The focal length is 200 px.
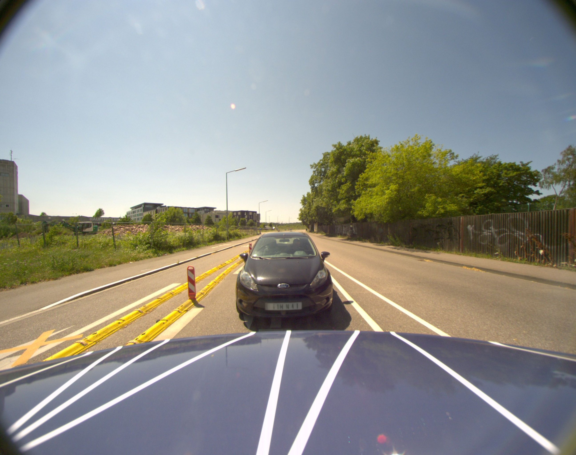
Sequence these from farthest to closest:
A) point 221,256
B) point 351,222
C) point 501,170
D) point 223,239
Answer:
point 501,170 > point 351,222 > point 223,239 > point 221,256

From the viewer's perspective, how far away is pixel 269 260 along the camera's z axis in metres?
5.18

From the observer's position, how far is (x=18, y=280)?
19.3ft

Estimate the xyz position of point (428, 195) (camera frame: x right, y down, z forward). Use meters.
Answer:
(9.49, -2.36, 13.82)

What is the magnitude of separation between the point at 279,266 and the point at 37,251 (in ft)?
58.6

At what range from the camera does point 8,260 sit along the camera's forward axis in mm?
9846

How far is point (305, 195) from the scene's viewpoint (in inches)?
2554

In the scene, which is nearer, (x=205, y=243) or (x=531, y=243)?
(x=531, y=243)

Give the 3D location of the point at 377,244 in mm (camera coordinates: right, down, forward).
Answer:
(8159, 1302, 18588)

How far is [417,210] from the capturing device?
1555cm

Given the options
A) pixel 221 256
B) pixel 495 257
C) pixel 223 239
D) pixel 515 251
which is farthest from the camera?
pixel 223 239

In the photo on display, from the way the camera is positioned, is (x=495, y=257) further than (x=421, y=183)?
No

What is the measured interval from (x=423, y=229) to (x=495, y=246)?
4.47m

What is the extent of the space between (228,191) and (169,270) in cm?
1725

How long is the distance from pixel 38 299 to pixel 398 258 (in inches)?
552

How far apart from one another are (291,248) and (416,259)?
891 centimetres

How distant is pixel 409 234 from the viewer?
49.2 feet

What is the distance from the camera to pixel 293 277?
3.33 m

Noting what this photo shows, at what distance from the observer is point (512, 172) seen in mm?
42809

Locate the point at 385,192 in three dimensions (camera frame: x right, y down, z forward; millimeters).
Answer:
(6650, -2608, 13984)

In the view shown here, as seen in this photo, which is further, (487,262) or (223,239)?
(223,239)

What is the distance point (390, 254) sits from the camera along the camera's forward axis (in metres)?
12.9

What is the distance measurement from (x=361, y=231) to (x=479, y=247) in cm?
1309
